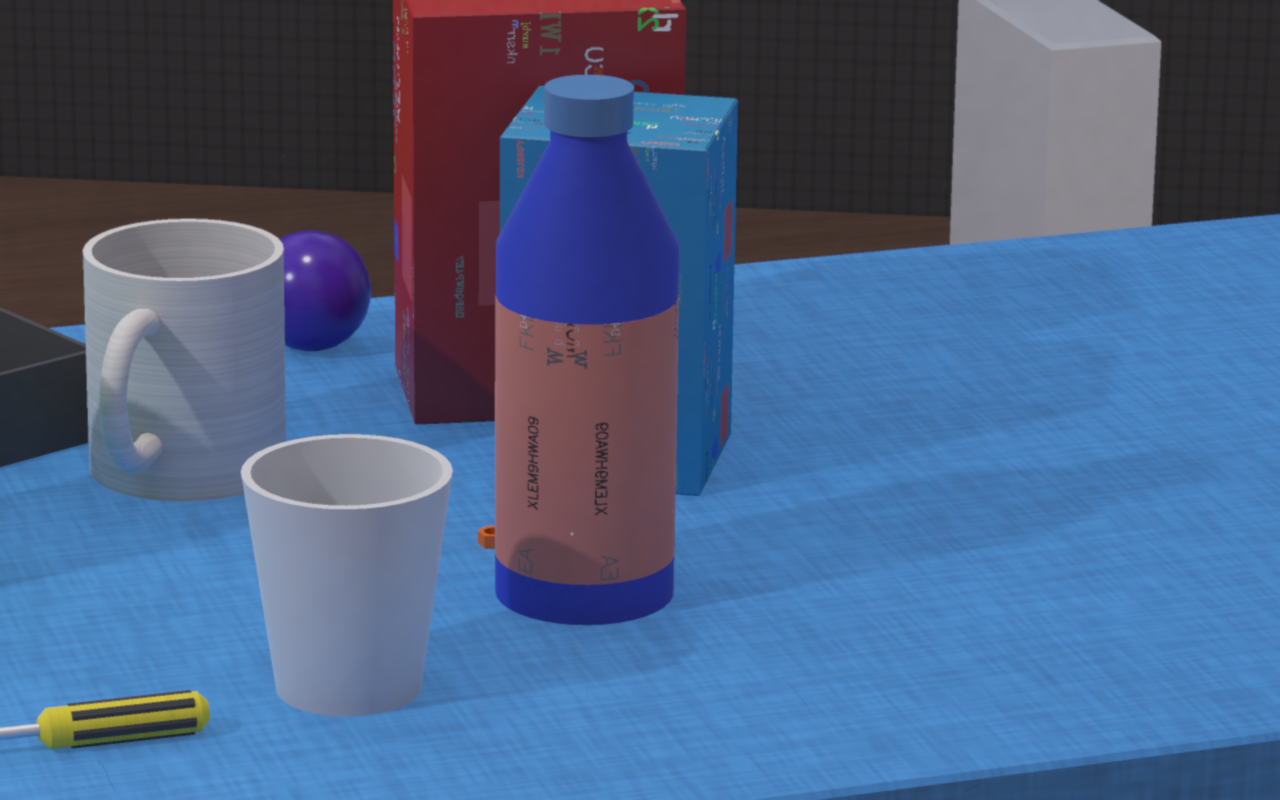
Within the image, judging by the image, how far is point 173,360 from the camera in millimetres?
1698

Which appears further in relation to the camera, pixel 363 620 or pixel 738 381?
pixel 738 381

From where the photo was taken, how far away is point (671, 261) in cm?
158.6

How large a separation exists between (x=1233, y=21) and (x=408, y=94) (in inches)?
134.01

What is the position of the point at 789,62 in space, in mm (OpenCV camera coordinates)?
(163, -369, 5145)

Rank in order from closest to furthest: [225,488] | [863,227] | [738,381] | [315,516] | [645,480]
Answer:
[315,516] → [645,480] → [225,488] → [738,381] → [863,227]

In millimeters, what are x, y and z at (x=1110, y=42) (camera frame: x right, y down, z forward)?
(377, -286, 3772)

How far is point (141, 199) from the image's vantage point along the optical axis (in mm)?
5209

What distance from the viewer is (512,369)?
1.592m

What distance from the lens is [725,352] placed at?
1760 millimetres

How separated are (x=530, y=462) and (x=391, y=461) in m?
0.058

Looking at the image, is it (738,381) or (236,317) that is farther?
(738,381)

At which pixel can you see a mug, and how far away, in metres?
[183, 356], 1.697 metres

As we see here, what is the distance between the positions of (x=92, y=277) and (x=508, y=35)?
180mm

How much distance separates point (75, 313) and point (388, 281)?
33.6 cm

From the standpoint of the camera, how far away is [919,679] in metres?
1.570

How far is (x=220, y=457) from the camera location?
1714 millimetres

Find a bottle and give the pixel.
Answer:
[586,373]

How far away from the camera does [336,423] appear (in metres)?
1.796
